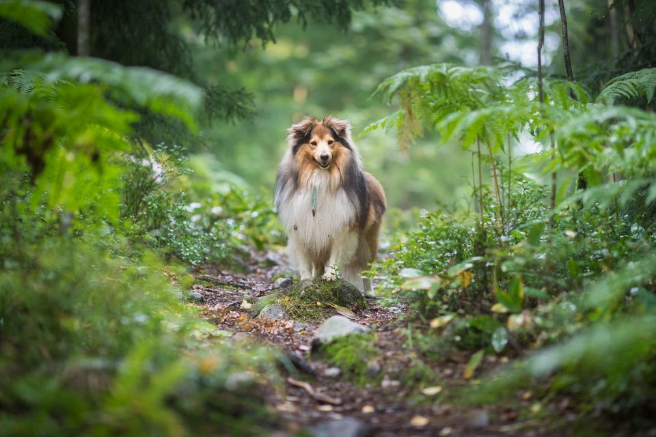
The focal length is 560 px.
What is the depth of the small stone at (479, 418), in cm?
288.1
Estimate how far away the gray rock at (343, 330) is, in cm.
396.9
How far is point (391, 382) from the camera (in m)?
3.479
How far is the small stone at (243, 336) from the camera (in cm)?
415.2
